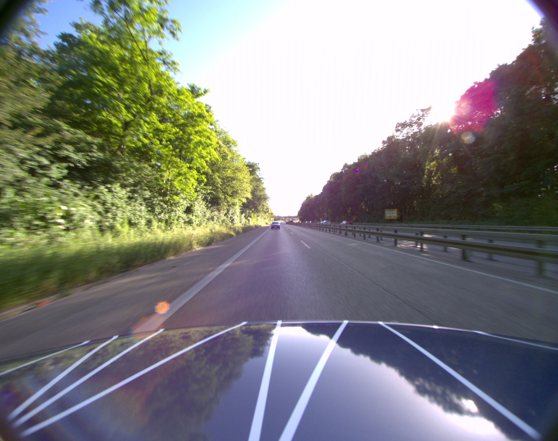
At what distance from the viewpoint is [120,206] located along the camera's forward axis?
10459mm

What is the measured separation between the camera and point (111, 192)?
33.2ft

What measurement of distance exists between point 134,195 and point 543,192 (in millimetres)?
32900

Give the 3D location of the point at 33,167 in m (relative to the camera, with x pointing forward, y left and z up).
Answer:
(6.95, 8.76, 1.94)

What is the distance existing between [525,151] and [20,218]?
37.6 metres

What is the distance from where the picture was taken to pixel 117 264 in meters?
5.98

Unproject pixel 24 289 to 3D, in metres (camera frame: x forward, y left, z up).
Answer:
(3.88, 5.05, -1.33)

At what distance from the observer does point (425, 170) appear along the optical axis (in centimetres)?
3102

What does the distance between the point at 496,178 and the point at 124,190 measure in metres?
32.4

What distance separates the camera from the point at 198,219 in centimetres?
2029

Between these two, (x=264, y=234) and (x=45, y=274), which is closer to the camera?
(x=45, y=274)

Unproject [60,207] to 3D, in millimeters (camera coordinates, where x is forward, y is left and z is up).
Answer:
(7478, 8372, 565)

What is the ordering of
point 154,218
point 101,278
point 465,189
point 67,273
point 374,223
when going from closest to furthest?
point 67,273 < point 101,278 < point 154,218 < point 465,189 < point 374,223

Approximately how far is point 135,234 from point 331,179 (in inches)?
2804

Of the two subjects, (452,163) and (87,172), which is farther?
(452,163)

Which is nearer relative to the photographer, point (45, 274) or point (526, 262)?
point (45, 274)

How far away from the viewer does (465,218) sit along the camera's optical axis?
25.7 metres

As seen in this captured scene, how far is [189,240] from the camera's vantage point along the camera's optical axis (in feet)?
38.3

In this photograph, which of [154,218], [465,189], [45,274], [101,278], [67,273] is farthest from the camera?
[465,189]

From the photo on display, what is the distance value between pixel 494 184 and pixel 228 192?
3229 centimetres

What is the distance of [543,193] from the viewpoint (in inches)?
695

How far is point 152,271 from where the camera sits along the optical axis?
7.17 metres

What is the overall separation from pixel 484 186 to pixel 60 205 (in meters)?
35.8
